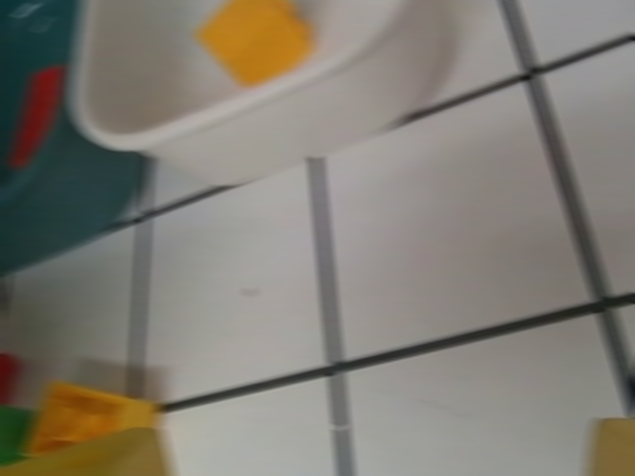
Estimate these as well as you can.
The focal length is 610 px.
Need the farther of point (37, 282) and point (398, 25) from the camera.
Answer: point (37, 282)
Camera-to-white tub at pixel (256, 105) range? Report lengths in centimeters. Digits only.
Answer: 22.1
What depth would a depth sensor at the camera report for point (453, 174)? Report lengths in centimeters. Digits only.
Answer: 23.8
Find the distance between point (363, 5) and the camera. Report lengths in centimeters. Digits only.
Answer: 29.5
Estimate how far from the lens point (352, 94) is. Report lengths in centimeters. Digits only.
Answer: 22.6
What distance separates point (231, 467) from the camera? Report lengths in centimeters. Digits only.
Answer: 23.7
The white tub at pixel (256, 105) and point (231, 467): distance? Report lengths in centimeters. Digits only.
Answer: 13.8
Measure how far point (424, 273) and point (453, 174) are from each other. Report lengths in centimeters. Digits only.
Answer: 4.2
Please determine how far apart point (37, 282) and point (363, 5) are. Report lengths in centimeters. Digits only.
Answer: 22.5
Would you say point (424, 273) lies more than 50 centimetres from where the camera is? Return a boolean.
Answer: False
